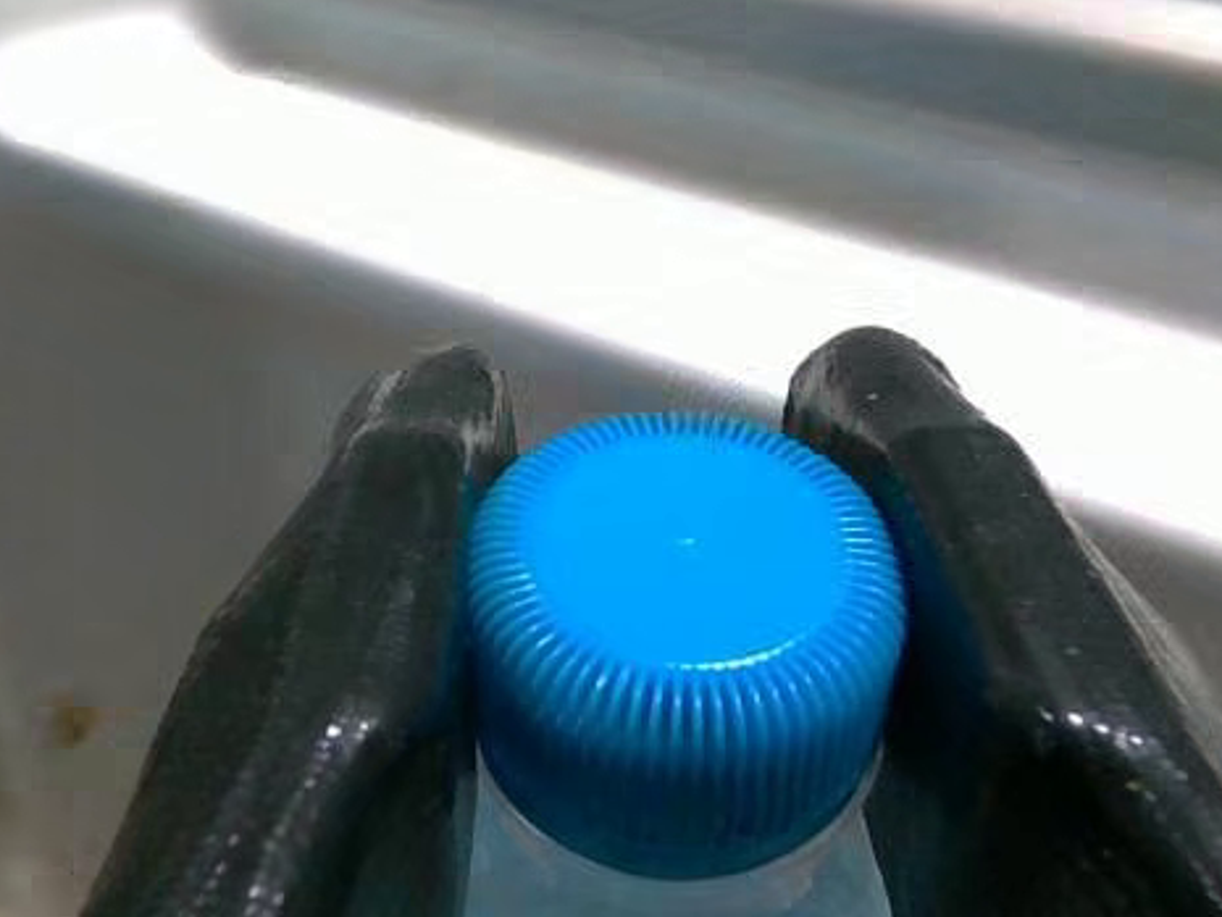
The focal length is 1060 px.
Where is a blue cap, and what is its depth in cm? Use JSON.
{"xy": [687, 597], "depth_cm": 6.5}
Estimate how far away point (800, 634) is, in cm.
6.3
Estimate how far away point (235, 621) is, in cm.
6.3
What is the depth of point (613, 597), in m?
0.065
